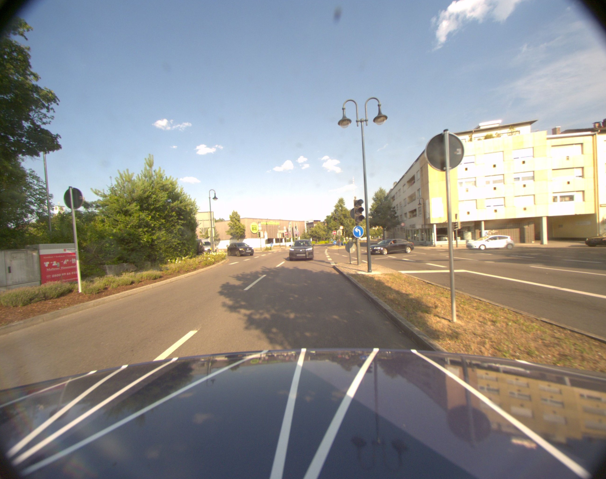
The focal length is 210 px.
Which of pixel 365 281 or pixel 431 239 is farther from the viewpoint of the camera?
pixel 431 239

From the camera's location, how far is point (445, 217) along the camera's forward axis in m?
27.4

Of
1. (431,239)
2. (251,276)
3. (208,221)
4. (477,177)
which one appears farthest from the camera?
(431,239)

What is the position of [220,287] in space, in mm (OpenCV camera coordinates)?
(-3127, 1800, 8068)

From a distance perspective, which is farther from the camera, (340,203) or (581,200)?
(340,203)

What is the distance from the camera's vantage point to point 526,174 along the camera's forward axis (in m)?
25.4

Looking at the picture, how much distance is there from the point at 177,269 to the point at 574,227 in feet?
144

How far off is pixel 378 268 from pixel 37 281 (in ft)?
43.1

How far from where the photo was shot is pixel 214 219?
2438 centimetres

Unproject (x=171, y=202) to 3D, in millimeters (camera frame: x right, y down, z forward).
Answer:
(-9891, -2799, 16143)

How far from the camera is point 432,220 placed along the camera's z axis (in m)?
27.8

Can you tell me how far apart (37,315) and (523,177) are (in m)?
42.7

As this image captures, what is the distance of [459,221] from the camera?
2576 cm

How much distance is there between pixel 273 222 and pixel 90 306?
200 feet

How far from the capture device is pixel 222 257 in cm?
1767

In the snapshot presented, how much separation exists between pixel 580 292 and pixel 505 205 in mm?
27045

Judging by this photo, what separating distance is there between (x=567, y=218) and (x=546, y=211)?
6610 millimetres

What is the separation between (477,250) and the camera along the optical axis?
20.8 metres

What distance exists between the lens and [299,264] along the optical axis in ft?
48.1

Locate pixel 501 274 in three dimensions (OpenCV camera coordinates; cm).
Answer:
(804, 143, 863)

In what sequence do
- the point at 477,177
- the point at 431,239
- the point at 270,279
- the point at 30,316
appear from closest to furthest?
1. the point at 30,316
2. the point at 270,279
3. the point at 477,177
4. the point at 431,239

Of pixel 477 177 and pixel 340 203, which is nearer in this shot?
pixel 477 177

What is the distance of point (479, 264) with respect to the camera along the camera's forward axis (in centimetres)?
1186
